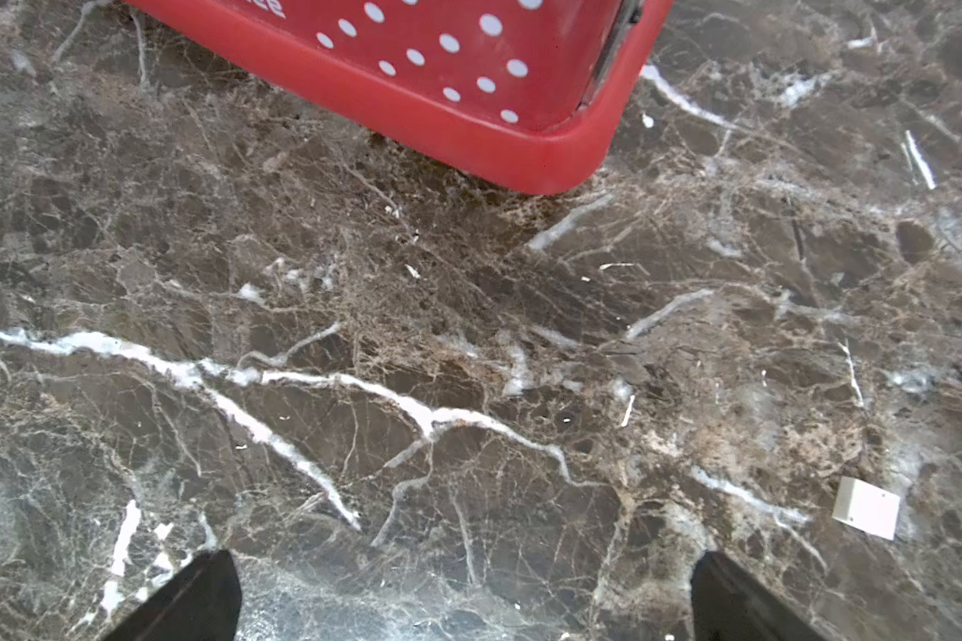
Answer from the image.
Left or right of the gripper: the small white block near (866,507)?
right

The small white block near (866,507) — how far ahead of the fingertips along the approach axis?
6 cm

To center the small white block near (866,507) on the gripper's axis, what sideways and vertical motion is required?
15 cm right, 5 cm down

